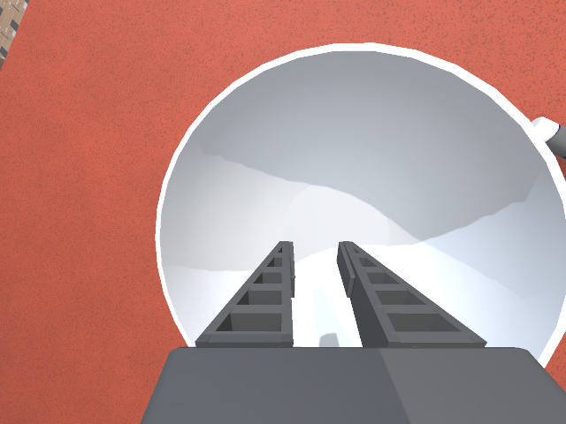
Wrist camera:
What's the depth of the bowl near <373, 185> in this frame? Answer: around 16.9 centimeters
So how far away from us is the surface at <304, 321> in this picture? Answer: around 17.7 centimeters
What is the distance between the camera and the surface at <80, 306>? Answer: around 26.5 centimeters
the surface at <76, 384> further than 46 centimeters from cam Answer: nope
